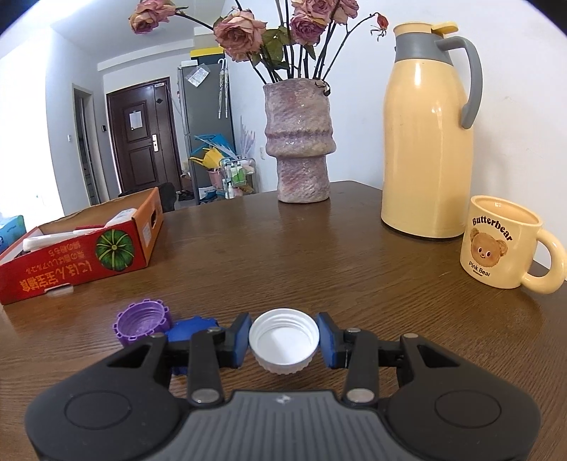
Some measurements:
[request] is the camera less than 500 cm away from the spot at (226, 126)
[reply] yes
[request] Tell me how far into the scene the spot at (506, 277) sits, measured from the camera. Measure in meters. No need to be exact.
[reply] 0.20 m
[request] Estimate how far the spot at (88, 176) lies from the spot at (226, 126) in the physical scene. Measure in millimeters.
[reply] 2065 mm
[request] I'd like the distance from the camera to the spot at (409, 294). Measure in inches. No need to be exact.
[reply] 9 in
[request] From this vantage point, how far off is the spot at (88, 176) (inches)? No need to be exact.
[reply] 108 in
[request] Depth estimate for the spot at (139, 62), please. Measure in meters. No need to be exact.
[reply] 3.02 m
